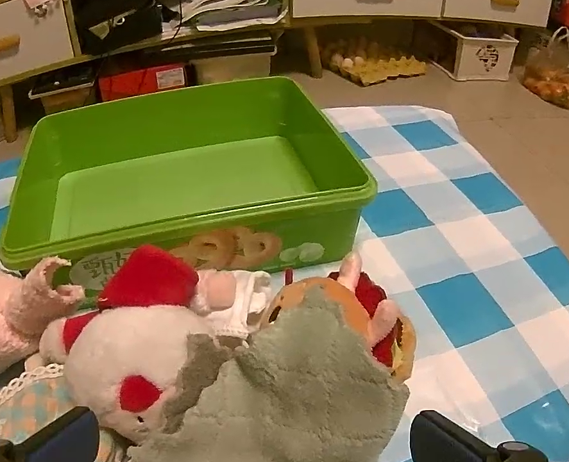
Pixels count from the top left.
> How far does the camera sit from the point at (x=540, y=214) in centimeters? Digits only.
94.2
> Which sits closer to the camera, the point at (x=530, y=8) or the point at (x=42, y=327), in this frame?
point at (x=42, y=327)
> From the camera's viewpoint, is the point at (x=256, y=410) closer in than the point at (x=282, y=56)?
yep
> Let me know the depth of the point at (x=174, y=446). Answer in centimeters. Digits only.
19.2
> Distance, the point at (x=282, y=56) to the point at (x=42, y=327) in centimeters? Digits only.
129.7
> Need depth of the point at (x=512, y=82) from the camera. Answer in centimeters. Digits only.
148.5
